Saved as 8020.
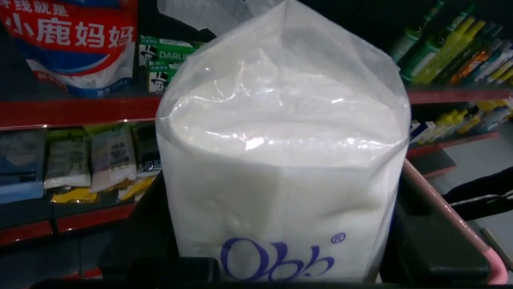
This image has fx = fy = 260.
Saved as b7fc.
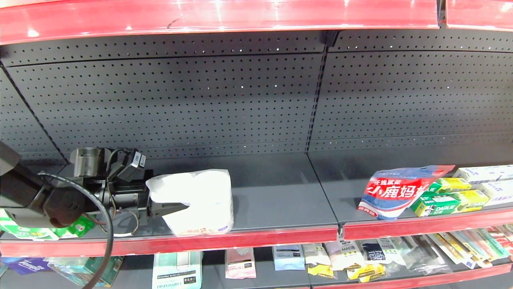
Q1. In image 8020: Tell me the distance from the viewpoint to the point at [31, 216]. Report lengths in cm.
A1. 62.2 cm

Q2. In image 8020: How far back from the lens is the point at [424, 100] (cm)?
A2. 75.7 cm

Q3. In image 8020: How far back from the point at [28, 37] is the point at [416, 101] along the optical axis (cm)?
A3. 43.7 cm

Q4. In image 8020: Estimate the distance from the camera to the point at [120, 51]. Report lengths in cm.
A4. 35.1 cm

